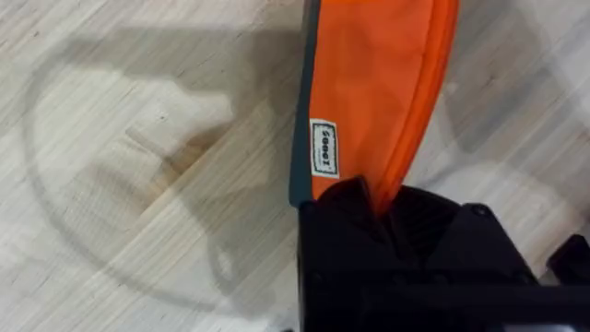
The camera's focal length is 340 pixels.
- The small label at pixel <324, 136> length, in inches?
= 1.3
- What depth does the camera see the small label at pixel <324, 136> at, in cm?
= 20.3
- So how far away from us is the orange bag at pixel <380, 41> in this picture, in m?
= 0.183
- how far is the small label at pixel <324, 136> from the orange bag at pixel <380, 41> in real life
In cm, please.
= 6.1
